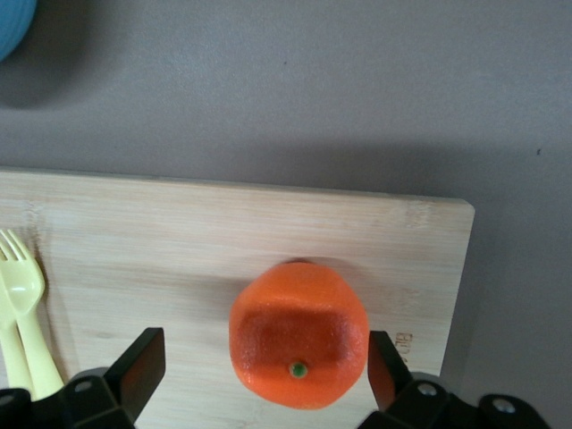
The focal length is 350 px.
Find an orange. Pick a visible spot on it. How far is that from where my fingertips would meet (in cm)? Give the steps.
Where the fingertips would meet: pixel (267, 349), depth: about 16.4 cm
Orange: pixel (299, 335), depth: about 16.1 cm
Ahead = object depth - fingertip depth = 16.1 - 16.4 = -0.3 cm
Right of the fingertips: about 1.5 cm
Down from the fingertips: about -0.8 cm
Distance = sqrt(ahead^2 + right^2 + down^2) = sqrt((-0.3)^2 + 1.5^2 + (-0.8)^2) = 1.7 cm
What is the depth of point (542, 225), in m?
0.206
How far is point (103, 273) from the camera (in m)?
0.218
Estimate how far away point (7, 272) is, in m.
0.216
